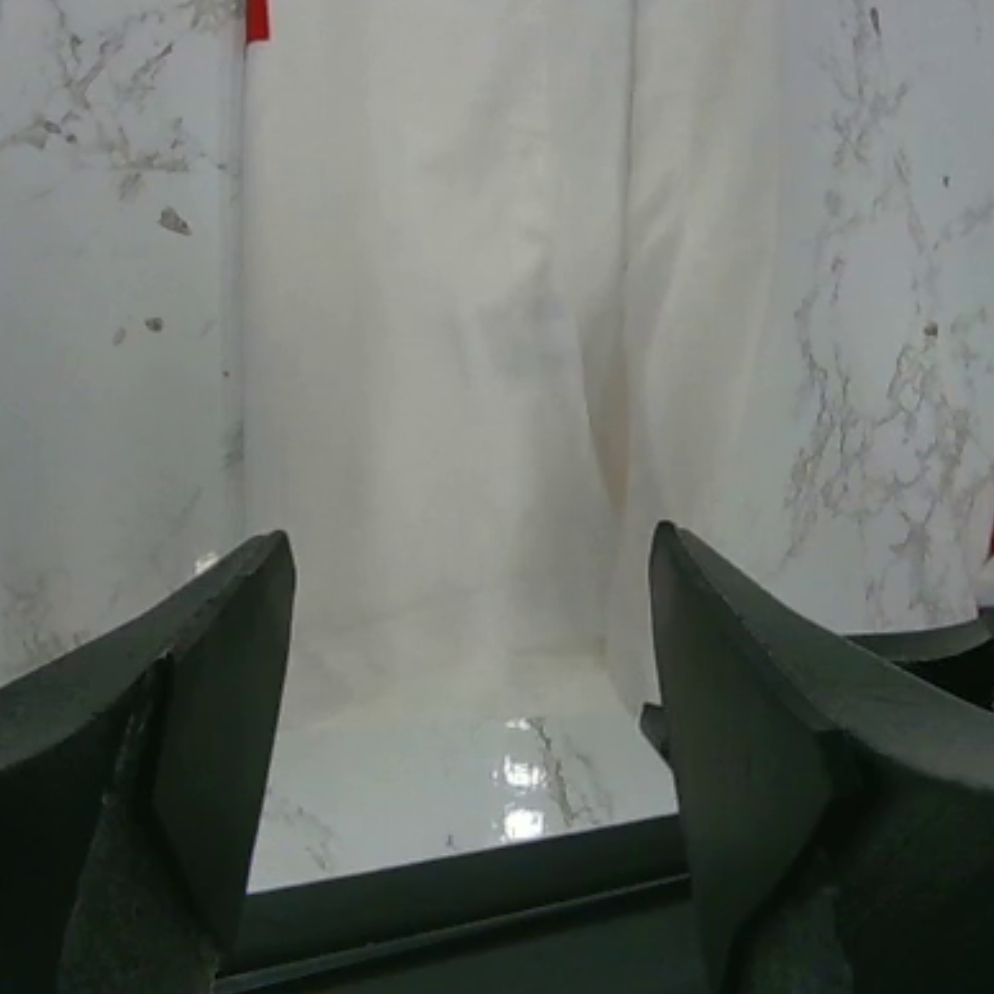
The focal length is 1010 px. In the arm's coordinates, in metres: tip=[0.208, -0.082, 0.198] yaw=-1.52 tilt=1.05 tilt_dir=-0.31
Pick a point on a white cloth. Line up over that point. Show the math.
White cloth: at (511, 119)
Where the gripper would land: (148, 527)
Error right in the picture ≈ 0.134 m
Error up in the picture ≈ 0.154 m
Picture right, in the arm's axes = (cos(yaw), sin(yaw)) = (cos(-1.52), sin(-1.52)) = (0.051, -0.999)
Picture up, in the arm's axes = (-sin(yaw), cos(yaw)) = (0.999, 0.051)
Move = error right × picture right + error up × picture up = 0.134 × (0.051, -0.999) + 0.154 × (0.999, 0.051) = (0.161, -0.126) m
Target = tip + move = (0.208, -0.082) + (0.161, -0.126) = (0.369, -0.208) m
Distance to move = √(0.161² + (-0.126)²) = 0.204 m
Lined up before the move (within 0.02 m)? 0.204 ≥ 0.02, so no
